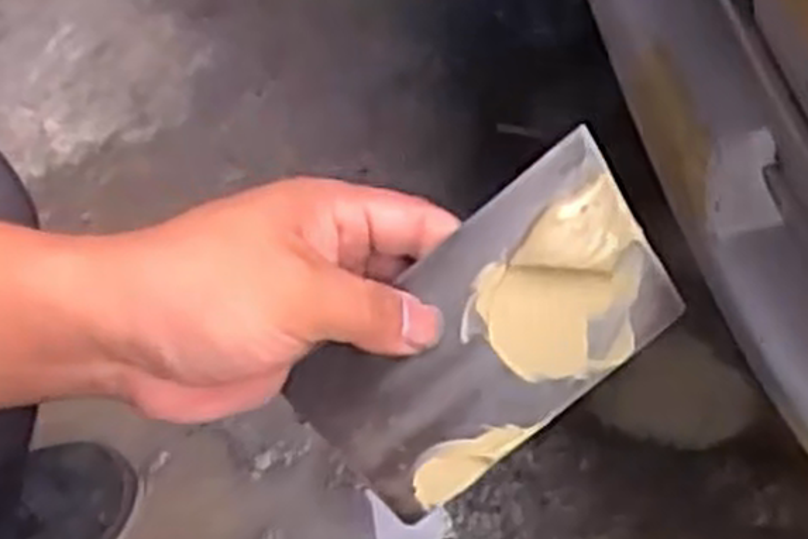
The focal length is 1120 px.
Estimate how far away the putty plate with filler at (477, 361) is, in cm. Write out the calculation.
Opposite edges: (345, 461), (633, 218)
Actual size ≈ 13.2 cm
Size in the image = √((633 - 345)² + (461 - 218)²) = 377 px
Depth = focal length · actual size / size in the image = 1120 · 13.2 / 377 = 39.2 cm
